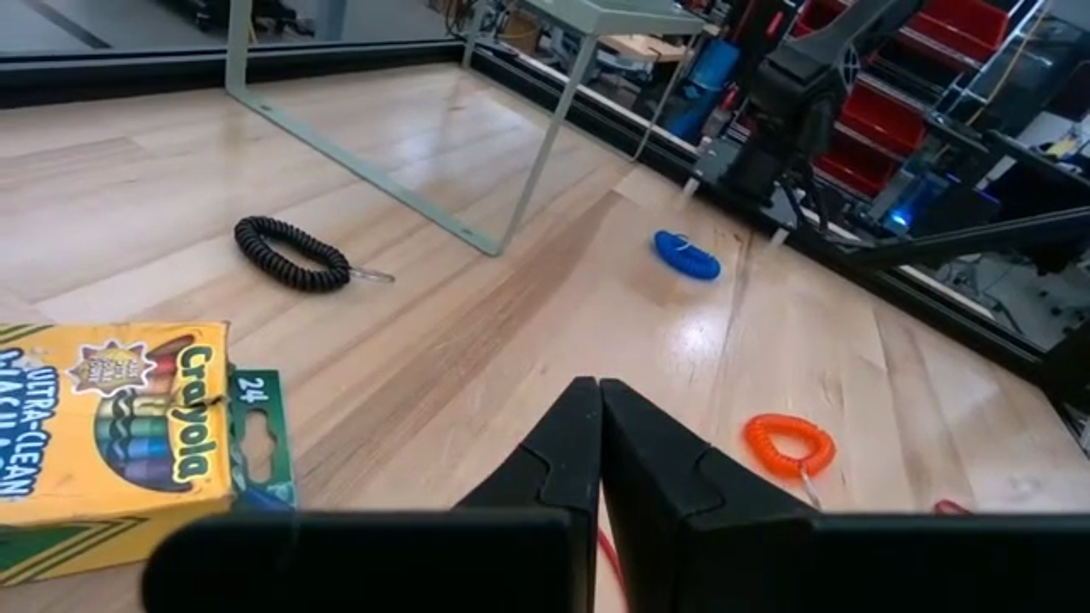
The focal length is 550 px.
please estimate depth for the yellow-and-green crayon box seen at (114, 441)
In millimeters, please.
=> 154 mm
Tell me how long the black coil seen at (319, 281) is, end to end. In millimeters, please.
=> 59 mm
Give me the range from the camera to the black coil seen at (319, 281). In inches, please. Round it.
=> 10 in
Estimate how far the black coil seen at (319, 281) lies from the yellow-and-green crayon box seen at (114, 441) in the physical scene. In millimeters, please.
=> 119 mm
